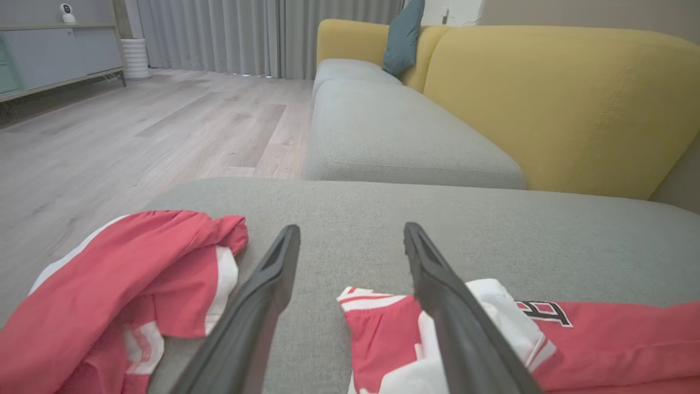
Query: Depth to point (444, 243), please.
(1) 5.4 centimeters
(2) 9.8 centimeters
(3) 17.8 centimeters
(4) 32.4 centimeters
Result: 4
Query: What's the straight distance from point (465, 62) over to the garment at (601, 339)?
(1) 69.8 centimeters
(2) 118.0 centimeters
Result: 2
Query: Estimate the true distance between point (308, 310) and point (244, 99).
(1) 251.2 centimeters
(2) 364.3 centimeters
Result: 1
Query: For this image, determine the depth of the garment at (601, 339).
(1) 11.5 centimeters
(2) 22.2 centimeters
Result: 2
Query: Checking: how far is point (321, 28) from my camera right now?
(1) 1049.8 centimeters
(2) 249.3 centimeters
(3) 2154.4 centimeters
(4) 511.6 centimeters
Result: 2
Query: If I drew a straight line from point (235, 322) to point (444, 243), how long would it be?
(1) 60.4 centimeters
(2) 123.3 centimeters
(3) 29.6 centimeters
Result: 3
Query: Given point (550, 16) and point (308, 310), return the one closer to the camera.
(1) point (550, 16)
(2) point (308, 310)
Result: 2
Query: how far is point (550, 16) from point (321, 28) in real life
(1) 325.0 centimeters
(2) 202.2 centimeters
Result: 2
